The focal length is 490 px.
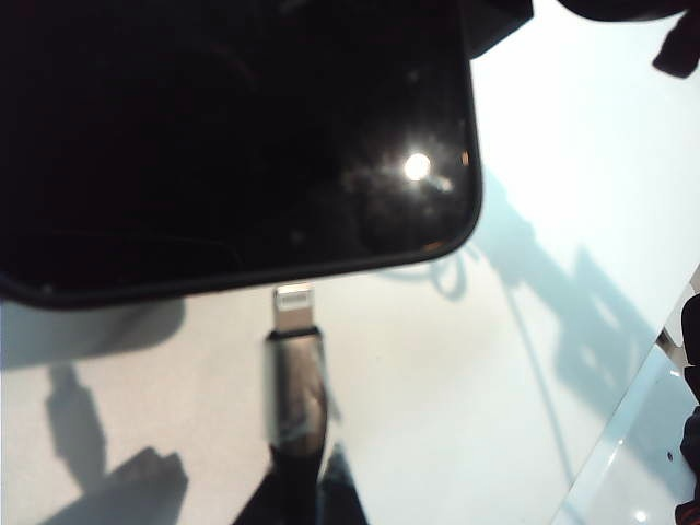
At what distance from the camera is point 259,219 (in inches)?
2.97

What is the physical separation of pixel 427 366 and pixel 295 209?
152mm

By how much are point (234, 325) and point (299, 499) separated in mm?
92

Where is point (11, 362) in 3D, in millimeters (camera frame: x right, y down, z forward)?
(-90, 25, 128)

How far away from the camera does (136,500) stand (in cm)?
13.5

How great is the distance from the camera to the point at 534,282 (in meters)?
0.284

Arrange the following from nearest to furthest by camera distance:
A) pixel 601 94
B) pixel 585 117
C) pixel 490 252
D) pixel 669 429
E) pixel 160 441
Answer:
1. pixel 160 441
2. pixel 490 252
3. pixel 669 429
4. pixel 585 117
5. pixel 601 94

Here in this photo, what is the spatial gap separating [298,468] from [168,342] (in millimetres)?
83

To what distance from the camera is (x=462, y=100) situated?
0.089 m

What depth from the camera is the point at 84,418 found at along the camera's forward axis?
0.439 ft

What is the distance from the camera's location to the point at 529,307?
27.3 cm

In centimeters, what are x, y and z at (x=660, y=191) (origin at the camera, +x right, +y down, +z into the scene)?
(27.4, -6.6, 45.4)

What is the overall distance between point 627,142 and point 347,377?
0.385 metres

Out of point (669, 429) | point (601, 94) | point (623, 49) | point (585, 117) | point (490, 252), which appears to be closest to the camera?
point (490, 252)

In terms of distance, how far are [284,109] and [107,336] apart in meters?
0.100

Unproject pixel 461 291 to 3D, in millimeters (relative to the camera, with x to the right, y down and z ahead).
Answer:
(50, 14, 244)

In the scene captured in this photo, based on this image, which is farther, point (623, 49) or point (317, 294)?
point (623, 49)

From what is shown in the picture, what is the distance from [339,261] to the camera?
0.079 m

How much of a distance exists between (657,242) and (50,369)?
432mm

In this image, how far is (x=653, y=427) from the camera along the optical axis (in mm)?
308

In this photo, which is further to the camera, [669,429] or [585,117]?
[585,117]

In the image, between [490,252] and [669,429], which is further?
[669,429]

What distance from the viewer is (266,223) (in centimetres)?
7.6
